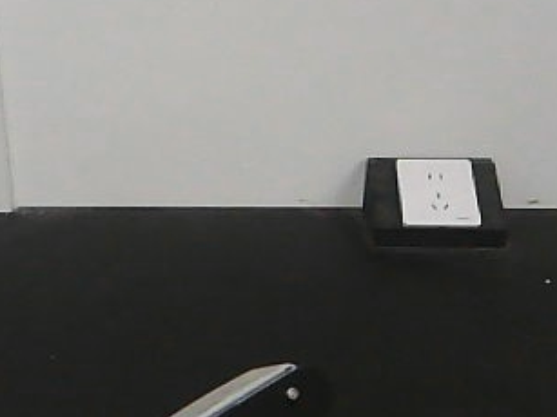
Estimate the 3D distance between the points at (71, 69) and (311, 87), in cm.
27.2
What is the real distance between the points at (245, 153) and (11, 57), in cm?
28.9
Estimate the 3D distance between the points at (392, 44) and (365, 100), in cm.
7.2
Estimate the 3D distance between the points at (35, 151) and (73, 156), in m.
0.045
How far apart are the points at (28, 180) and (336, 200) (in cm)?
37.1
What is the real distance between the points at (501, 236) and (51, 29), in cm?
55.0
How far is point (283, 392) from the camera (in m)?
0.403
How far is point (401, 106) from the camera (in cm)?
101.8
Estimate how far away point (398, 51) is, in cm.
98.9
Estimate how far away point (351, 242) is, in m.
1.008
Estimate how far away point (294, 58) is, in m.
1.001
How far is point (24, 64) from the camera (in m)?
1.003
